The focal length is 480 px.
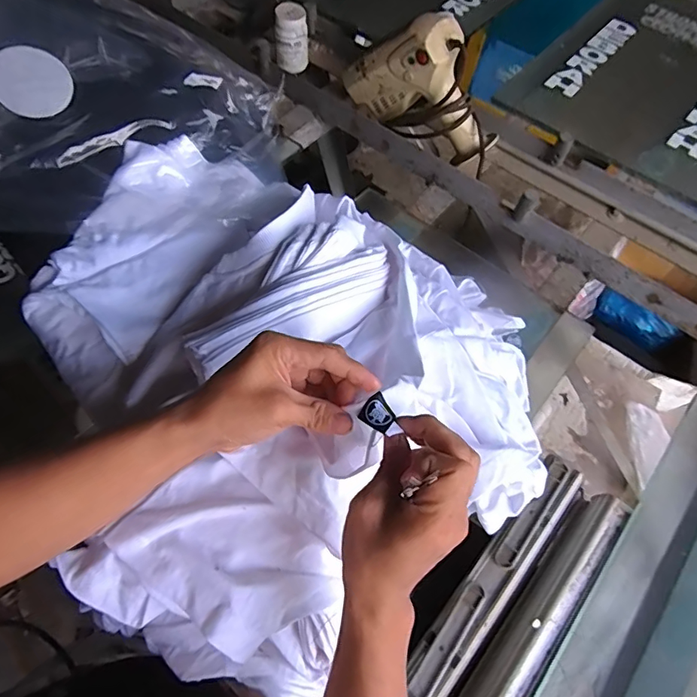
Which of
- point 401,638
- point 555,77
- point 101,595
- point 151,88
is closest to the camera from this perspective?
point 401,638

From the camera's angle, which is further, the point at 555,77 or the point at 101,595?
the point at 555,77

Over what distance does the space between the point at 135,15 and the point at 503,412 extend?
76.4 centimetres

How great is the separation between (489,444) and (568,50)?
2.968ft

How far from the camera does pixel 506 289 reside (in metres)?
0.688

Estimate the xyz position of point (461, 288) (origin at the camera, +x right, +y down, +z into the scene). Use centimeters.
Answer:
(15.5, -8.2, 65.9)

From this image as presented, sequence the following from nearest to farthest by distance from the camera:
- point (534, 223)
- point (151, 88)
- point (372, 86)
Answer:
point (151, 88), point (534, 223), point (372, 86)

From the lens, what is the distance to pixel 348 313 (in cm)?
47.5

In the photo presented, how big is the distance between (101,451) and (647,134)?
1.018 meters

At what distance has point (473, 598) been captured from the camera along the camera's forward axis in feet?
2.926

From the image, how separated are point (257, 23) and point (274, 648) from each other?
1067 millimetres

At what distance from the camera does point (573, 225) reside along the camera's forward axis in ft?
2.683

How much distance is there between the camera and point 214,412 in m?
0.318

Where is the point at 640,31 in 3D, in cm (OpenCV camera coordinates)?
(61.8, -67.1, 102.3)

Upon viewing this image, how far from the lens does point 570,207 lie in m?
0.814

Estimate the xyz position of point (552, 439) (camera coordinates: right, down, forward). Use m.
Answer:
(0.501, 0.224, 1.176)

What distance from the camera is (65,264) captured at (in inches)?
21.02

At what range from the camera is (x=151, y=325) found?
1.721 ft

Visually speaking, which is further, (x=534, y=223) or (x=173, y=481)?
(x=534, y=223)

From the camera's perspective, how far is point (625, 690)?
1.527 feet

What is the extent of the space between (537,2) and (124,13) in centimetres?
171.2

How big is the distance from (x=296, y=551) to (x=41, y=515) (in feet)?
0.625

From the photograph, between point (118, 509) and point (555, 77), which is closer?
point (118, 509)
